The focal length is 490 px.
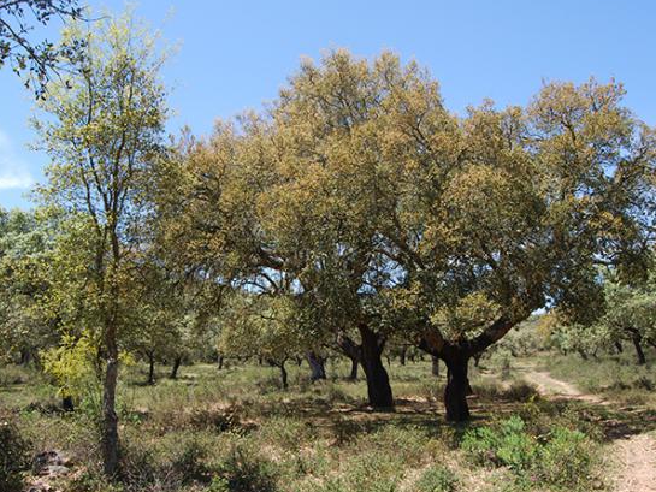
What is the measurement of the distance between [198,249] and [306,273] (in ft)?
13.1

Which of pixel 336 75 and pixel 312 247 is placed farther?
pixel 336 75

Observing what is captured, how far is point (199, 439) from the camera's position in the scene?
13.5 meters

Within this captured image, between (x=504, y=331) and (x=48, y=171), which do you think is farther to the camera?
(x=504, y=331)

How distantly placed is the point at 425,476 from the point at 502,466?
6.89 feet

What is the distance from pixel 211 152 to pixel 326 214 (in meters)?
5.76

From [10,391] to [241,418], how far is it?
56.7 ft

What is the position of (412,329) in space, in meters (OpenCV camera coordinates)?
(2.47, 2.44, 14.67)

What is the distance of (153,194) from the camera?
11708 millimetres

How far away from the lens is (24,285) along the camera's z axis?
18288 millimetres

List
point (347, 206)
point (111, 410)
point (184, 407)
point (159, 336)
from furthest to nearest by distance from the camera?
point (184, 407)
point (347, 206)
point (159, 336)
point (111, 410)

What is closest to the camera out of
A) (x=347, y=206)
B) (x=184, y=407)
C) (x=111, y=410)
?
(x=111, y=410)

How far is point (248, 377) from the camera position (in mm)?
40745

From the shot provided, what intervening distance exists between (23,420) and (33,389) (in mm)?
14862

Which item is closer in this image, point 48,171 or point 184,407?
point 48,171

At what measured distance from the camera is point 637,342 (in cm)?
3710

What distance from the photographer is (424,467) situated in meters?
11.2

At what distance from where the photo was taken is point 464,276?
15.3 m

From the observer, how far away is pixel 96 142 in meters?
10.6

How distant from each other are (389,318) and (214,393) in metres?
14.3

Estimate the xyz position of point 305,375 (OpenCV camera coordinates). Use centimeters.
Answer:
(-192, 1075, 4093)

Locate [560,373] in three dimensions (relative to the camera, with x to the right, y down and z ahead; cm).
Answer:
(2141, 1177, 4672)

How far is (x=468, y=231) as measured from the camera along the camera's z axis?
14296 millimetres
